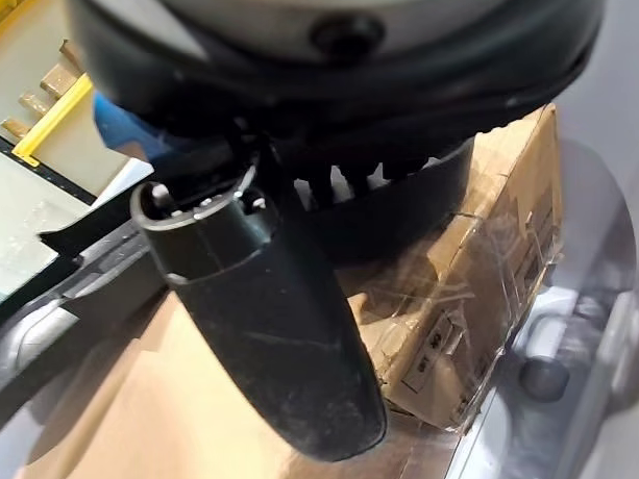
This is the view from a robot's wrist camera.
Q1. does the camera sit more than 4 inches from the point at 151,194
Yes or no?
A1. No

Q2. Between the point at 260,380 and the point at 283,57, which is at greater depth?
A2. The point at 260,380

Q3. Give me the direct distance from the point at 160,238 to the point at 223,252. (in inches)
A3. About 0.5 inches

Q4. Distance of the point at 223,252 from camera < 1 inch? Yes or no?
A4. No

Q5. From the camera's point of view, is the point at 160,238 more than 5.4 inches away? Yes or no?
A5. No

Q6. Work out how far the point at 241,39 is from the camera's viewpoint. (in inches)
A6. About 2.0 inches

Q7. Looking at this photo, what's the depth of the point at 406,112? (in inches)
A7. About 2.4 inches

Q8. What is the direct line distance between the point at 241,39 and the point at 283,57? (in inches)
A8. About 0.3 inches

